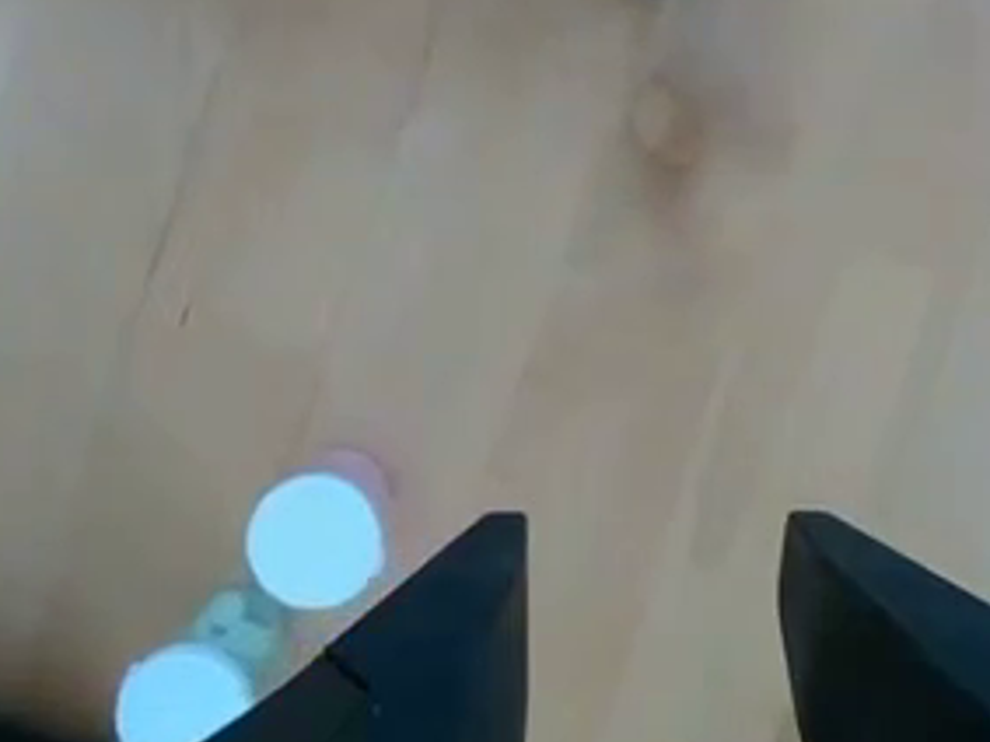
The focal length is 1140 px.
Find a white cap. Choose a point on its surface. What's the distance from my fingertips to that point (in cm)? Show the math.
Where the fingertips would meet: pixel (651, 576), depth ≈ 11.0 cm
White cap: pixel (190, 694), depth ≈ 22.5 cm
Ahead = object depth - fingertip depth = 22.5 - 11.0 = 11.5 cm
Right of the fingertips ≈ -8.1 cm
Down from the fingertips ≈ 4.4 cm
Distance = √(ahead² + right² + down²) = √(11.5² + (-8.1)² + 4.4²) = 14.7 cm
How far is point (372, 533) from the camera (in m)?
0.224
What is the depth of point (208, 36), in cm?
27.4
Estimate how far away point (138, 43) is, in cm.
27.2
